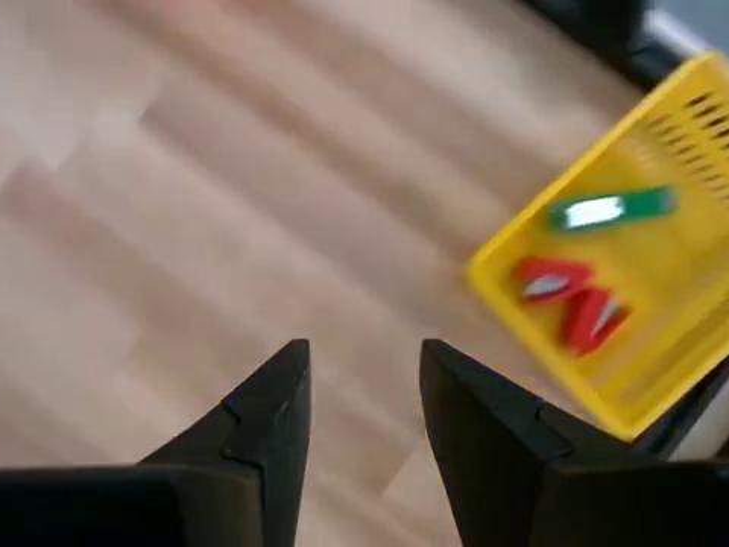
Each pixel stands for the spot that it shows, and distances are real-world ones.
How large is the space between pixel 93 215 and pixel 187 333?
0.089m

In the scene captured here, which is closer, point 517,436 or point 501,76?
point 517,436

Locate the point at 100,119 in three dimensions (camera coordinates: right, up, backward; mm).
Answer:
(-154, 90, -276)

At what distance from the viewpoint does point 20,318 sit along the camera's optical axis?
275 mm

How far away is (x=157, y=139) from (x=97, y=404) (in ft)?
0.526

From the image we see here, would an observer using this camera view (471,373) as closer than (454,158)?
Yes

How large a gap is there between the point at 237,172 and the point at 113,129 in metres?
0.077

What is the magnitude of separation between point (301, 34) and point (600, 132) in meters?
0.181

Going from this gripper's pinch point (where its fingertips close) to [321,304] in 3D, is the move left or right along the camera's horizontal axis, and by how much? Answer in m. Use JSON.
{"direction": "left", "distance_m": 0.028}

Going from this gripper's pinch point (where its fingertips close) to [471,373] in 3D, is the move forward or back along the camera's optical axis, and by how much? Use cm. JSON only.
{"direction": "back", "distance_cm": 2.1}

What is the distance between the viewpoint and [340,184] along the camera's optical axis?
0.285 meters

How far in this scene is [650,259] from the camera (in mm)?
293

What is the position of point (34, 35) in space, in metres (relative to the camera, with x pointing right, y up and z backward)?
(-0.193, 0.139, -0.272)

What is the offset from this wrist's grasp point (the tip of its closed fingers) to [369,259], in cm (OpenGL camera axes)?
(0.0, 2.7, -17.7)

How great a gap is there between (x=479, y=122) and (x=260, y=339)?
0.582ft

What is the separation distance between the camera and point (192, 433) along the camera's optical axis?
6.4 cm

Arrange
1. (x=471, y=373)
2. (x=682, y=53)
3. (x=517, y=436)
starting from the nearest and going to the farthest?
(x=517, y=436) → (x=471, y=373) → (x=682, y=53)

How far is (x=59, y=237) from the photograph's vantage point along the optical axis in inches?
10.85

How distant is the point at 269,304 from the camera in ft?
0.930

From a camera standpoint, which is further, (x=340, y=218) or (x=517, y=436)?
(x=340, y=218)

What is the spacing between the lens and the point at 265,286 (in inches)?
11.15

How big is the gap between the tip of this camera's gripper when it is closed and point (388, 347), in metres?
0.180

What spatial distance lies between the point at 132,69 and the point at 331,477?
265 millimetres

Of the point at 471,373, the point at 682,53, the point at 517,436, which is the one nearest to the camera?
the point at 517,436

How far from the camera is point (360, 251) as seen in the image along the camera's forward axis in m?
0.286

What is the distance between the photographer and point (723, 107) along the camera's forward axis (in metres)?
0.247

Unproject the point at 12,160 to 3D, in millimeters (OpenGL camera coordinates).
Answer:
(-206, 67, -273)
